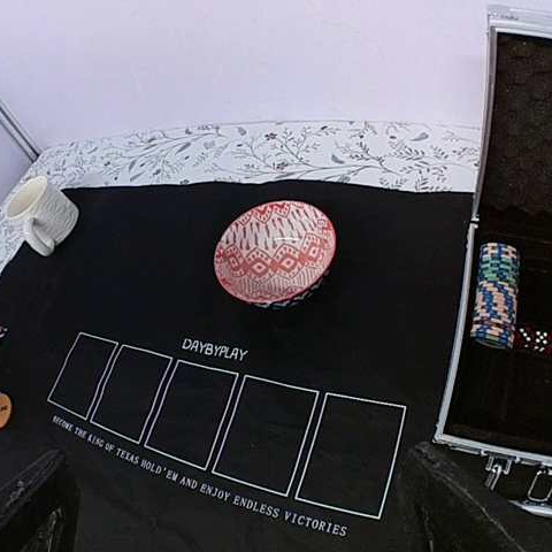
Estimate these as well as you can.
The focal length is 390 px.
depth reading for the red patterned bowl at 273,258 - 409 millimetres
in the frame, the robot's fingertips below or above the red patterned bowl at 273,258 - below
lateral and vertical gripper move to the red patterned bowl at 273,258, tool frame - 42 millimetres to the right / 72 millimetres down
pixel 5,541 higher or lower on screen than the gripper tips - lower
